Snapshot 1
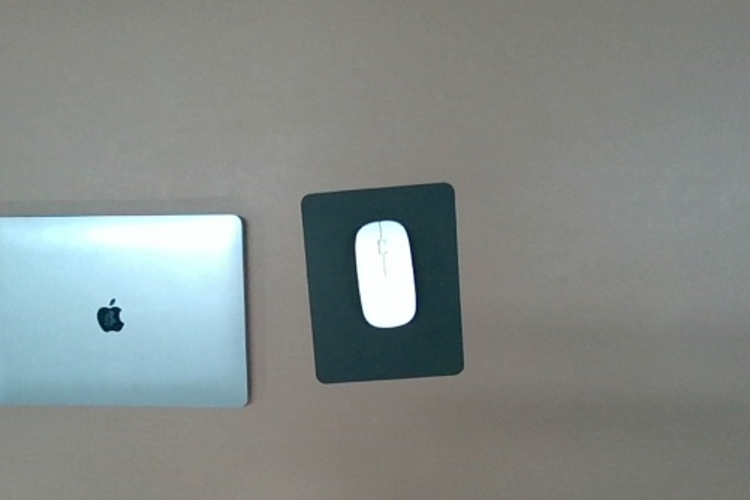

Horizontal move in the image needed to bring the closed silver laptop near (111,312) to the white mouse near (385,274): right.
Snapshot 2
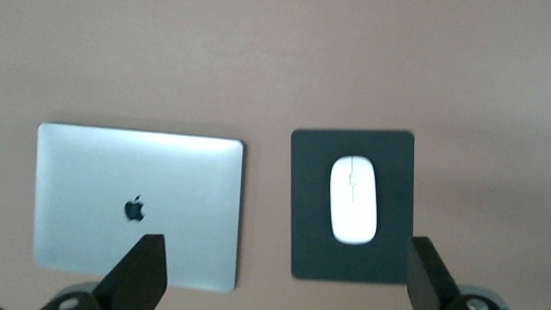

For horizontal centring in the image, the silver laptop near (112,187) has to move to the right.
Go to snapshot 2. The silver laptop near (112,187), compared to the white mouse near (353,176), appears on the left side in the image.
